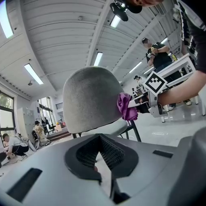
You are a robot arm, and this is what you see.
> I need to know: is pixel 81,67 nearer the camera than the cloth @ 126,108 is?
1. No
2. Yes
1
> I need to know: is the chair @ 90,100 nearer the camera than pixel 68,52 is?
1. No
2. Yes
2
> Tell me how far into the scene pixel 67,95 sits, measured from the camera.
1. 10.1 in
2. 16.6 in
1
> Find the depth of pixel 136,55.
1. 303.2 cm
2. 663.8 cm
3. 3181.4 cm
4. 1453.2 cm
1
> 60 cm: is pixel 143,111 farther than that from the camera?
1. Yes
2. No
2
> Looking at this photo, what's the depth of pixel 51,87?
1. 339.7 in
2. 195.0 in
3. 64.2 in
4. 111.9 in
4
